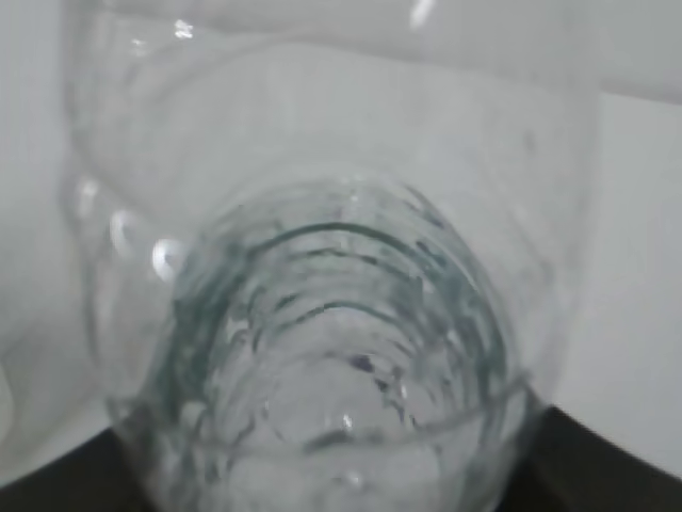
- which of the spot at pixel (507, 462) and the spot at pixel (623, 114) does the camera see from farther away
= spot at pixel (623, 114)
- Estimate the camera's range to the spot at pixel (631, 129). [meters] Just the number.
= 0.388
- Is the spot at pixel (72, 424) further away from the camera than the spot at pixel (10, 278)? Write 1 for yes and 0 for no.
= 0
- distance camera the spot at pixel (107, 412)
[meters] Just the number.
= 0.241
- Measure the straight-line distance from the spot at pixel (72, 424) to the spot at pixel (107, 412). [meters] Just the number.
= 0.015
